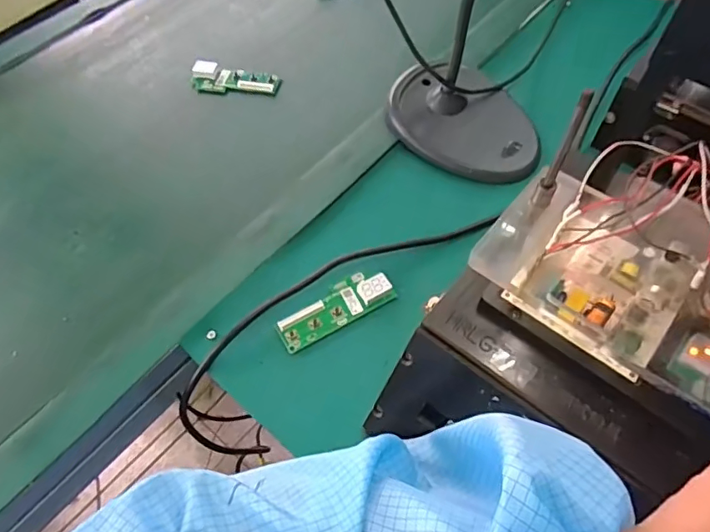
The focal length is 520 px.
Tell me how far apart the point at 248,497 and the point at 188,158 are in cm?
36.9

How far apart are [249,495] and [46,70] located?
0.59 metres

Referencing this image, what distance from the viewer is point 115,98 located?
1.921 feet

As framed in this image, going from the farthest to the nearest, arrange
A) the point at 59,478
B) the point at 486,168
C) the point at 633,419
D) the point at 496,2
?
1. the point at 496,2
2. the point at 486,168
3. the point at 59,478
4. the point at 633,419

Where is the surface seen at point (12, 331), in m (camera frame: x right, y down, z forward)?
(-0.287, 0.055, 0.435)

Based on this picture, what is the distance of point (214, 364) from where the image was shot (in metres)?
0.40

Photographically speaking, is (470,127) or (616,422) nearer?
(616,422)

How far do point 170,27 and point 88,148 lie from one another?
0.23 metres

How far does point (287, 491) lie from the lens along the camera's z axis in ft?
0.89

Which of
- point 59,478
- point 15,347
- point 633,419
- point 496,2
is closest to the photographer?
point 633,419

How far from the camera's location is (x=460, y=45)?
1.553 ft

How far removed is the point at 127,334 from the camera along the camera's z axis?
0.42 metres

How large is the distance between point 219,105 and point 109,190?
15.4 cm

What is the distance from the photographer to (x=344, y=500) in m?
0.25

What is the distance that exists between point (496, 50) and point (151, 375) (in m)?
0.50

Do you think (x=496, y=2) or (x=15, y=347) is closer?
(x=15, y=347)

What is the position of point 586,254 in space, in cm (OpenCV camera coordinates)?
(14.9, -0.7, 33.8)

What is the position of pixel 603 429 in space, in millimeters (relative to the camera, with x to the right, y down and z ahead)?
(144, 95, 304)

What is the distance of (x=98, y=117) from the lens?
562 millimetres

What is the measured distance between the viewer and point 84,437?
38.4cm

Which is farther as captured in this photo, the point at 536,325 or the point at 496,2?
the point at 496,2

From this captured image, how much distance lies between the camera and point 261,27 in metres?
0.65

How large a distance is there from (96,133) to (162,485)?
1.388ft
